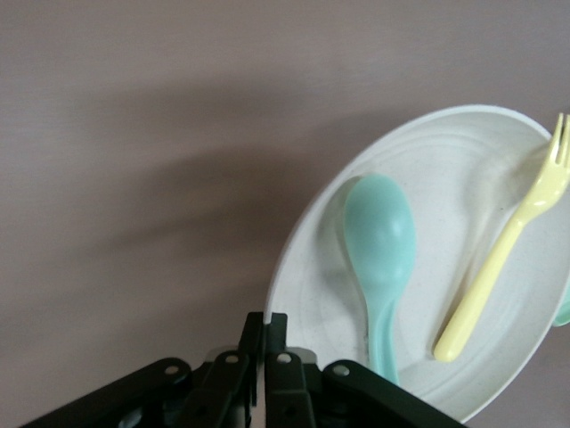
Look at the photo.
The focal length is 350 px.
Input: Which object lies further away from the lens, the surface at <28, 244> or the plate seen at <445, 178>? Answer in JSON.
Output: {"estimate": "surface at <28, 244>"}
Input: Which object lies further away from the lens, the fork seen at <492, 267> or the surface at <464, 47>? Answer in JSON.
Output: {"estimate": "surface at <464, 47>"}
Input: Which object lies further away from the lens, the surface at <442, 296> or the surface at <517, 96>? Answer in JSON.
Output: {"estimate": "surface at <517, 96>"}
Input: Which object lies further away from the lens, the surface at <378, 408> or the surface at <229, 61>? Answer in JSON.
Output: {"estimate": "surface at <229, 61>"}
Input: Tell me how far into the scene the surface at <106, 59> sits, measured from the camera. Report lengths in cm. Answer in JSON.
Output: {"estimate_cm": 20.7}
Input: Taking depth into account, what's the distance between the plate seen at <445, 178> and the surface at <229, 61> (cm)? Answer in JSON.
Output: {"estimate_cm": 15.9}
